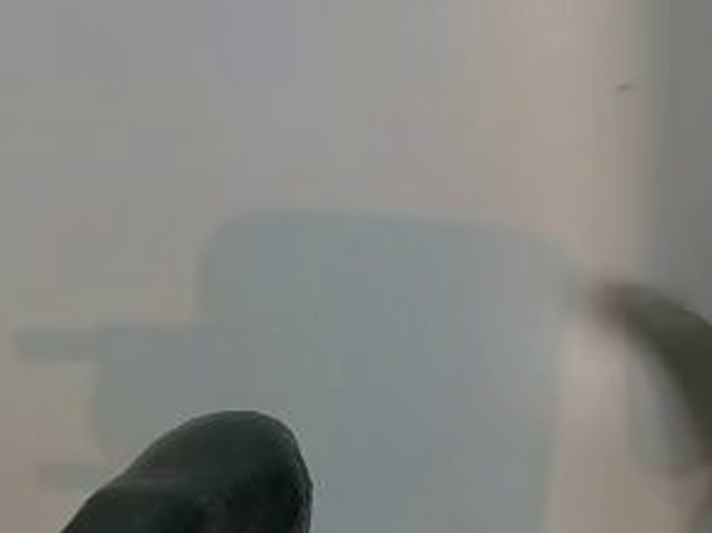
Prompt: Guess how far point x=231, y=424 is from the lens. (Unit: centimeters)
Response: 9.6

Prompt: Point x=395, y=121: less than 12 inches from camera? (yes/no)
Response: Yes

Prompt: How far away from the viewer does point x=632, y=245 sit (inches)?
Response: 5.4

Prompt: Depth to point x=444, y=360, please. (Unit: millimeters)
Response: 147

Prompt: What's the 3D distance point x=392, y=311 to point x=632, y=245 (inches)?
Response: 1.4

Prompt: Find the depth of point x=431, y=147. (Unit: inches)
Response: 5.3

